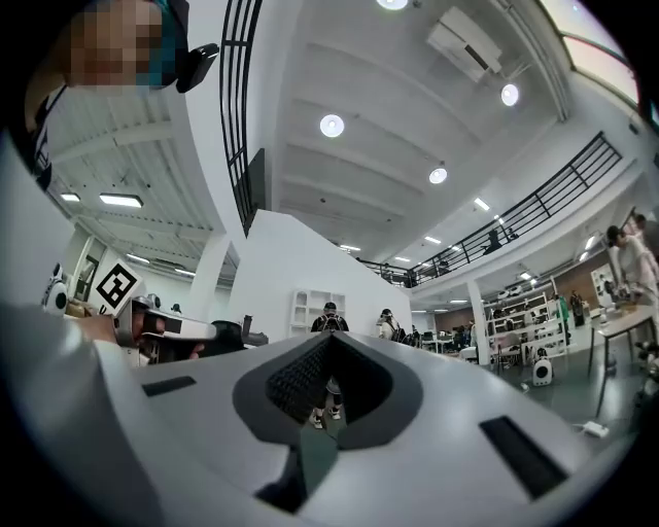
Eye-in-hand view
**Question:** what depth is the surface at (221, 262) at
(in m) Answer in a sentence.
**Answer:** From the viewpoint of this photo, the surface at (221, 262) is 2.2 m away.

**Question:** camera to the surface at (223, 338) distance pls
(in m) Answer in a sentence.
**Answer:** The camera's distance to the surface at (223, 338) comes out to 1.1 m.

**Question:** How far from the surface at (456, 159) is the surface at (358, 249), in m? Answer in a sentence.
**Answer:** The actual distance between the surface at (358, 249) and the surface at (456, 159) is close to 7.6 m.

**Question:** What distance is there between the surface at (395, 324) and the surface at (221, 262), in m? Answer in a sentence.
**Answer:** The 3D distance between the surface at (395, 324) and the surface at (221, 262) comes to 3.2 m.

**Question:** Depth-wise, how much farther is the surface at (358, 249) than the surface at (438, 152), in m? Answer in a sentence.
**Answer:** Seen from the camera, the surface at (358, 249) lies further off than the surface at (438, 152) by about 6.4 m.

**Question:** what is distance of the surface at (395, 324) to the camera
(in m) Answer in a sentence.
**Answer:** The camera is separated from the surface at (395, 324) by 2.7 m.

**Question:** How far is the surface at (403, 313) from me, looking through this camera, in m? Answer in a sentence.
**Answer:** Measured from the camera, the surface at (403, 313) is 3.8 m away.

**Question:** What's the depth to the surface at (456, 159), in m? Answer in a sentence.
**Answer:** Relative to the camera, the surface at (456, 159) sits at a depth of 4.2 m.

